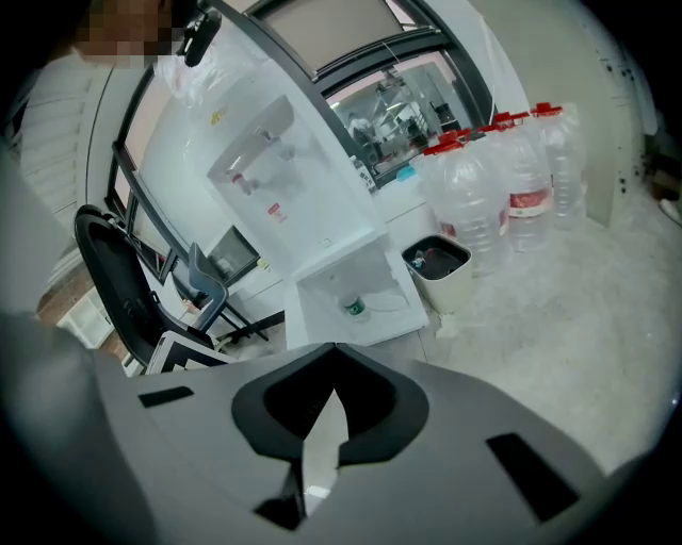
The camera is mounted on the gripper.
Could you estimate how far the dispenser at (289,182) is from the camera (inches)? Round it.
12in, roughly.
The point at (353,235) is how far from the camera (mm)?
Roughly 357mm.
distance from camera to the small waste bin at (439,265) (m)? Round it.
Estimated at 0.51m.
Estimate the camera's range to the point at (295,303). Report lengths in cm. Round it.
The depth is 38cm.
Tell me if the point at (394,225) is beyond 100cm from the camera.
Nope.
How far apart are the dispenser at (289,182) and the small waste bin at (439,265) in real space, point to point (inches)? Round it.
approx 21in
